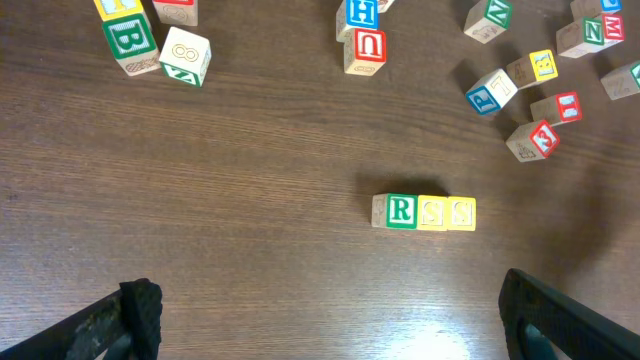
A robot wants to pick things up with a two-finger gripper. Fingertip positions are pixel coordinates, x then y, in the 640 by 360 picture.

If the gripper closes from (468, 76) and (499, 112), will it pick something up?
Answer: Yes

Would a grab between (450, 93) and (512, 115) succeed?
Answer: Yes

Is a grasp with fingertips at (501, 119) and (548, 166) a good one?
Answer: Yes

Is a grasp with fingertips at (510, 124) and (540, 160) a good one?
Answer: Yes

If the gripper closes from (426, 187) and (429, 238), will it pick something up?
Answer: Yes

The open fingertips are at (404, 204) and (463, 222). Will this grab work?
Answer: No

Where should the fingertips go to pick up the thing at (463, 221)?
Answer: [[418, 186], [418, 239]]

